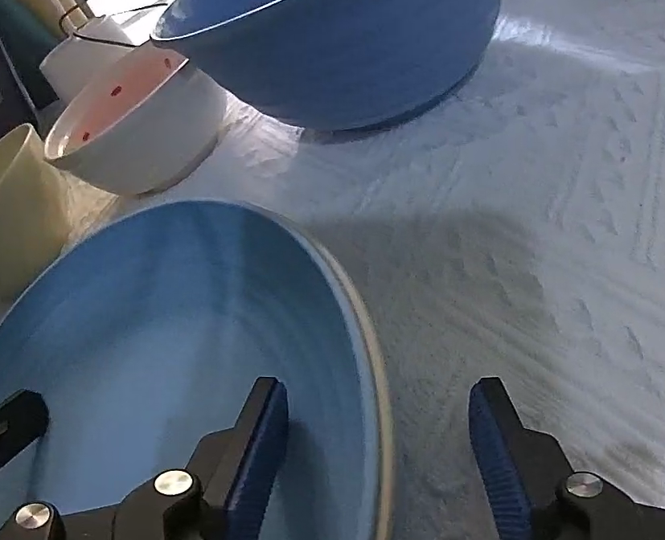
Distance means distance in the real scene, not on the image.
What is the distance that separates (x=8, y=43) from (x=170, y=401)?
48.2cm

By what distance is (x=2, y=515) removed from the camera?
0.15 m

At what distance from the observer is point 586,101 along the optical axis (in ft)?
0.55

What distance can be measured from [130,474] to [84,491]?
0.081ft

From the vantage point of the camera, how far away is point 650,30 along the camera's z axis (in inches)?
6.90

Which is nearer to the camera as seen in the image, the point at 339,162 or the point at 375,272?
the point at 375,272

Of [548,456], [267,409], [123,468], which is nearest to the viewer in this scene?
[548,456]

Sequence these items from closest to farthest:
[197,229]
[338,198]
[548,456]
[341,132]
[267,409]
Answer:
[548,456] < [267,409] < [197,229] < [338,198] < [341,132]

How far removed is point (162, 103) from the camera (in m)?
0.21

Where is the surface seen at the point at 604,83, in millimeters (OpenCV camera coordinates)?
(109, -76, 170)

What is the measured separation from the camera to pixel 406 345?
5.69 inches

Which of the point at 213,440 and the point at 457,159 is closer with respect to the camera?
the point at 213,440

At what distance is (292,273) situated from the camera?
0.14 m

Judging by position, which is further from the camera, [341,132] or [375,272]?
[341,132]

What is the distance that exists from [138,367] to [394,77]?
5.56 inches

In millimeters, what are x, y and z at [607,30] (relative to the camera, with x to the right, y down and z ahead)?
(129, -115, 189)

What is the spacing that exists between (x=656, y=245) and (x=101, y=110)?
31.3 cm

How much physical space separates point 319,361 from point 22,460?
0.14m

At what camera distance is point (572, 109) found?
170 millimetres

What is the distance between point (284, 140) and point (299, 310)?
0.409 feet

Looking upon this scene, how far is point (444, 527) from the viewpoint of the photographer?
108 mm

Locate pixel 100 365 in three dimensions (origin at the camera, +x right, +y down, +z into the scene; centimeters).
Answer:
(-9.2, 3.8, 17.9)

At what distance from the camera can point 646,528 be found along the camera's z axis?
0.07 metres
